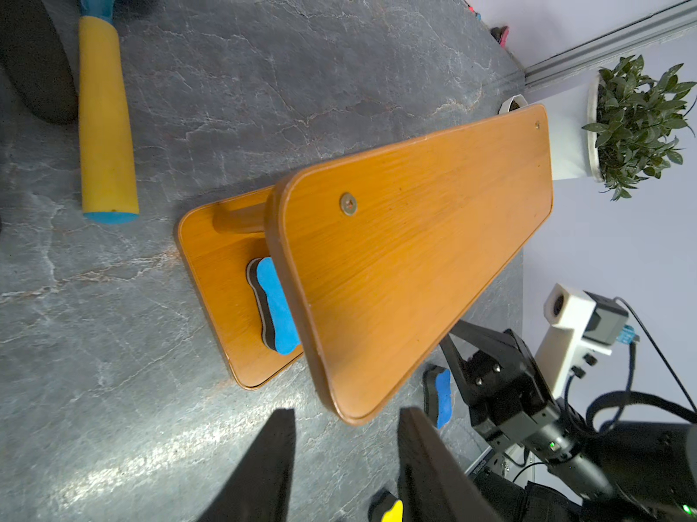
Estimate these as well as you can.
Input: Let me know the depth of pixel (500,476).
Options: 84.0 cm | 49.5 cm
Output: 49.5 cm
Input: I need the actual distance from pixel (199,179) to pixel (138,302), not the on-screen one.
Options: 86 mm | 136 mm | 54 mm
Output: 86 mm
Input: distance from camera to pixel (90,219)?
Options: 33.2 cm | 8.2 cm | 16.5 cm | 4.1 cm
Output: 16.5 cm
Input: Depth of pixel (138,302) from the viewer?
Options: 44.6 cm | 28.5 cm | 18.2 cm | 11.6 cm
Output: 18.2 cm
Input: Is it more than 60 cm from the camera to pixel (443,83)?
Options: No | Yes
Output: No
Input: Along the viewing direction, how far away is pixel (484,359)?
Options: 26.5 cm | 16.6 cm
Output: 26.5 cm
